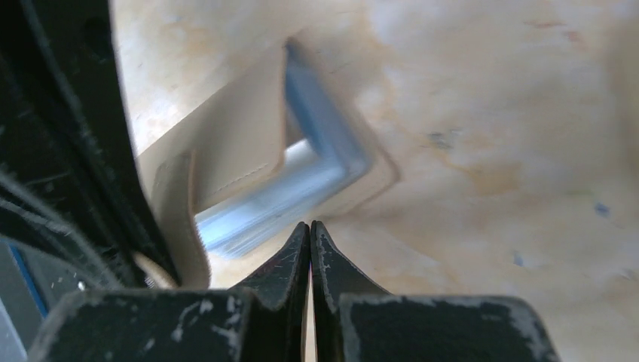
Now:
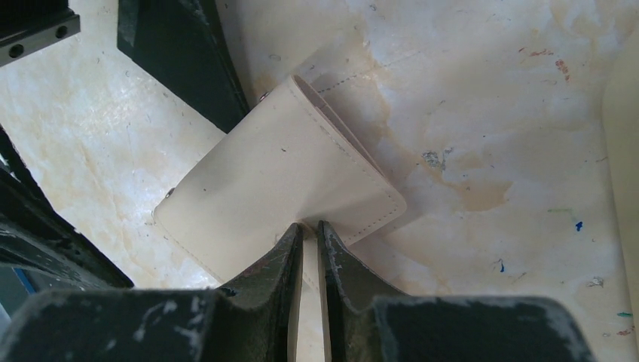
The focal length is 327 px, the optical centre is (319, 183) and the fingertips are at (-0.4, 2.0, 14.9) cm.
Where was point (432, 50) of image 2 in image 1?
[437, 27]
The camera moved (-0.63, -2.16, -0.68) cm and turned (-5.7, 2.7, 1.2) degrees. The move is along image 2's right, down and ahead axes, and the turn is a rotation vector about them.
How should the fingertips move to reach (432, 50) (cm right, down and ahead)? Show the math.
In image 1: (437, 27)
Lens distortion: small
With the camera's turn undone = (437, 27) rotated by (5.7, -2.7, -1.2) degrees = (422, -15)
Disparity in y = -15 - 50 = -65 px
Pixels from centre = -15 - 183 = -198 px
Depth = (focal length × move down - pixels from centre × move ahead) / disparity = (327 × (-2.16) - (-198) × (-0.68)) / (-65) = (-706.32 - 134.64) / (-65) = -840.96 / (-65) = 12.9 cm
Right of the camera = (x - centre x) × depth / focal length = (432 - 319) × 12.9 / 327 = 4.5 cm
Down from the camera = (y - centre y) × depth / focal length = (50 - 183) × 12.9 / 327 = -5.2 cm
From the fingertips = (right, down, depth) - fingertips = (4.5, -5.2, 12.9) - (-0.4, 2.0, 14.9) = (4.9, -7.2, -2.0) cm
Would the fingertips close on that exact spot? no
